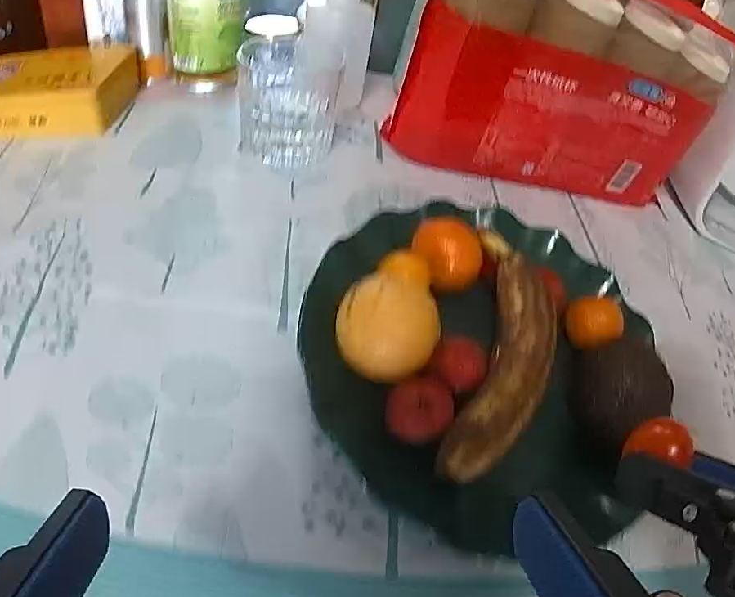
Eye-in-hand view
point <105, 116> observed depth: 0.388 m
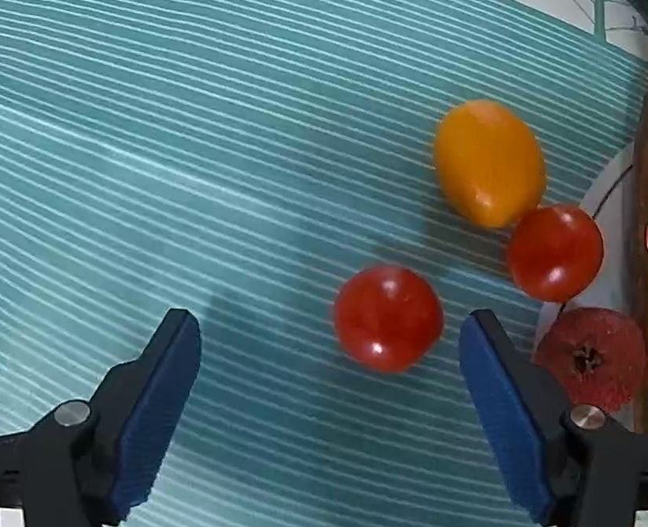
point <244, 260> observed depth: 0.142 m
